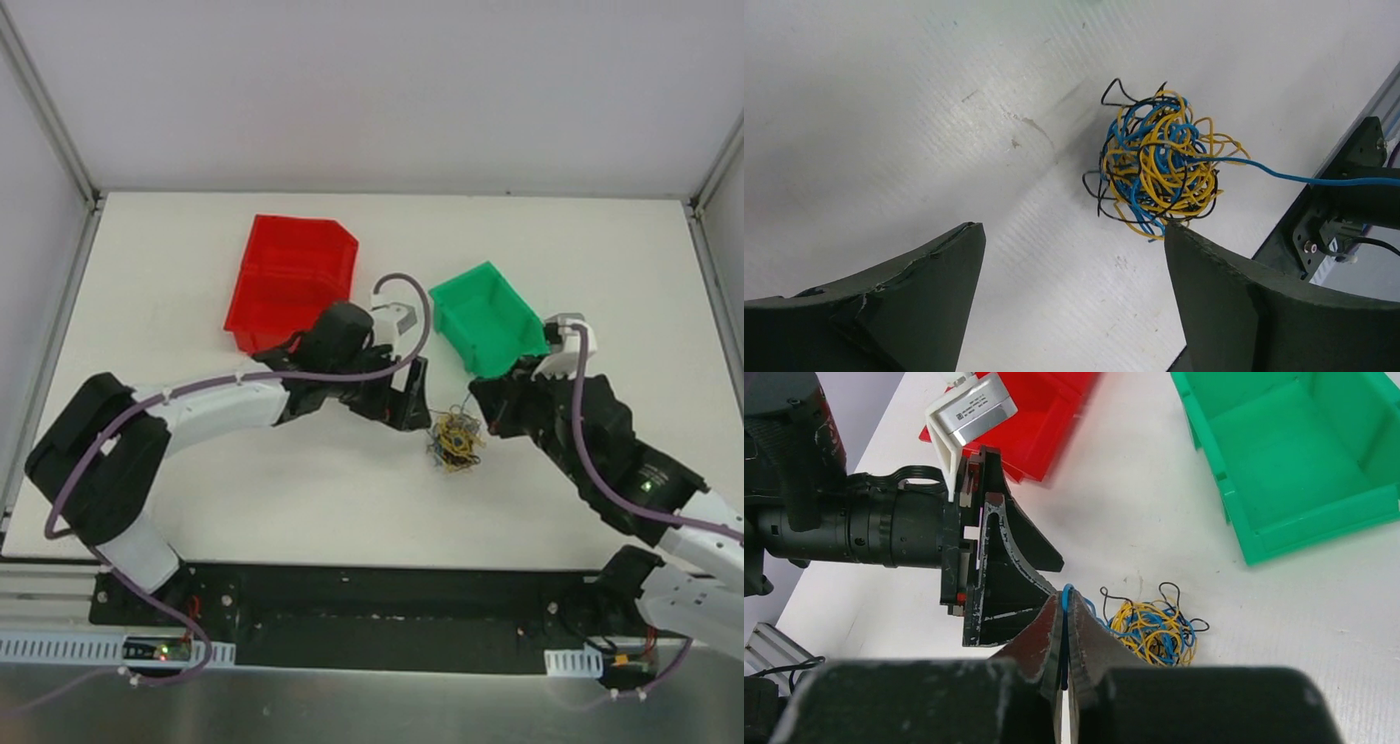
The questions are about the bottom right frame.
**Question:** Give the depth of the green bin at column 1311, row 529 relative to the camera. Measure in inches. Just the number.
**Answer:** 10.3

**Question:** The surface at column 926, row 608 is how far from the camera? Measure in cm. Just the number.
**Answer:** 46.2

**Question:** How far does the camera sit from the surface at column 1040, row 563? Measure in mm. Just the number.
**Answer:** 332

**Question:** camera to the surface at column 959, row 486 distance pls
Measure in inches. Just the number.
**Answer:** 8.4

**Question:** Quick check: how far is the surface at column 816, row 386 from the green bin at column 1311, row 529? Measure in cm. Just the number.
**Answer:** 32.3

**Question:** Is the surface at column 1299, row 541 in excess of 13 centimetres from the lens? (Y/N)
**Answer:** Y.

